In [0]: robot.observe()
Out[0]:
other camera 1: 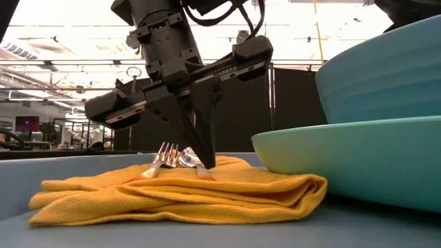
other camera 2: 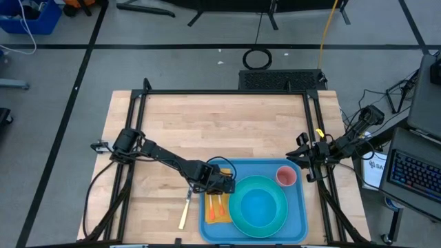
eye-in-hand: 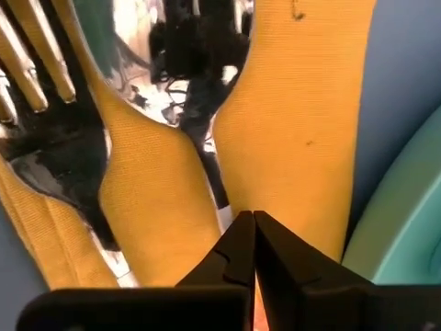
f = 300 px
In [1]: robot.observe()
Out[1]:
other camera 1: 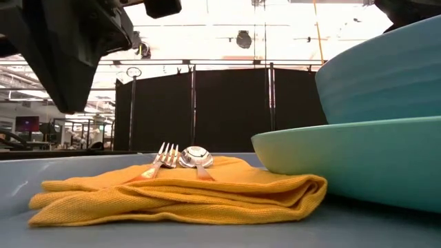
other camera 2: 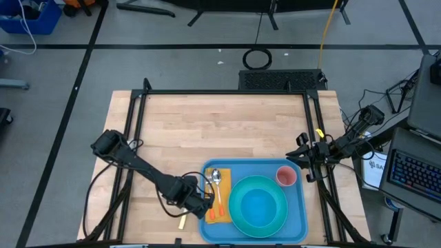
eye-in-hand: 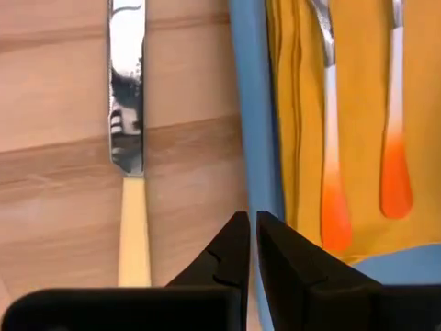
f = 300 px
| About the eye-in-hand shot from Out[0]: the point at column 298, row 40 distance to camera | 92 millimetres |
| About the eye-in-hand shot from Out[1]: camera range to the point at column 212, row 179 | 166 millimetres |
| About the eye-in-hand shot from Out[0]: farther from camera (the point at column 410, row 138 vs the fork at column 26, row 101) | The point at column 410, row 138 |
